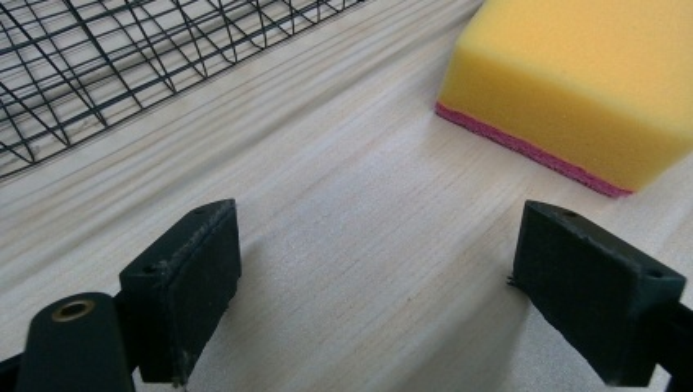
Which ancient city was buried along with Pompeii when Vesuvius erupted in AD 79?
Herculaneum was also buried by that eruption.
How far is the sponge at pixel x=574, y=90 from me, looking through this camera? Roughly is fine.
0.10m
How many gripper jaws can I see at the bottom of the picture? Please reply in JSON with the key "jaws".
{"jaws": 2}
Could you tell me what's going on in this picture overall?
A gripper's two dark jaws are open above a pale surface with a wood-grain pattern. A thick yellow sponge with a dark pink layer underneath sits at the upper right, and part of a black wire grid shows at the upper left.
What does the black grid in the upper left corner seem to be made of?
It seems to be made of thin metal wire with a black finish.
